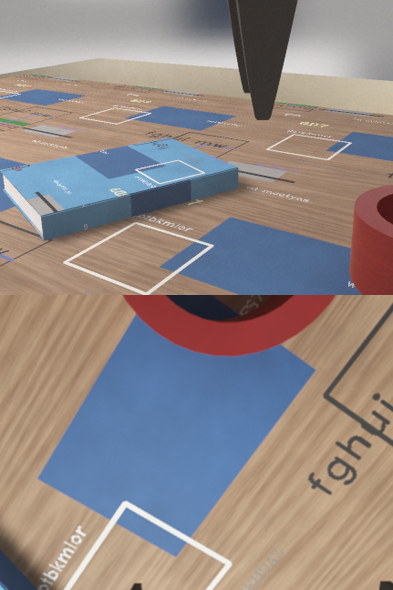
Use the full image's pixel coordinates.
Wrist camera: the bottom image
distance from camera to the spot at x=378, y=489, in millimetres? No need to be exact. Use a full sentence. The photo places the spot at x=378, y=489 at a depth of 262 millimetres.
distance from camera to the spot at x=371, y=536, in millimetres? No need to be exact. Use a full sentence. The photo places the spot at x=371, y=536 at a depth of 271 millimetres.
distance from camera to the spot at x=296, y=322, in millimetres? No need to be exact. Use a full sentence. The photo places the spot at x=296, y=322 at a depth of 183 millimetres.
